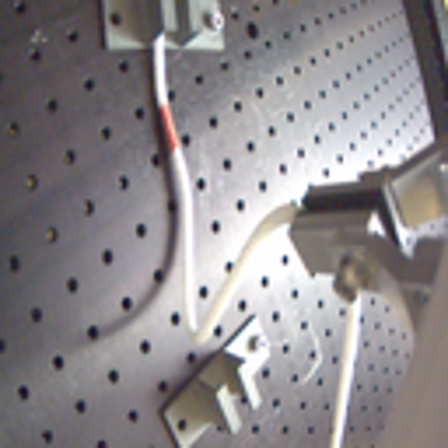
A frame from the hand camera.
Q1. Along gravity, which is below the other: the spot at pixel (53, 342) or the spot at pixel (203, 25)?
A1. The spot at pixel (53, 342) is lower.

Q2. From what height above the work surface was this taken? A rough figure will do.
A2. The camera is at 21cm.

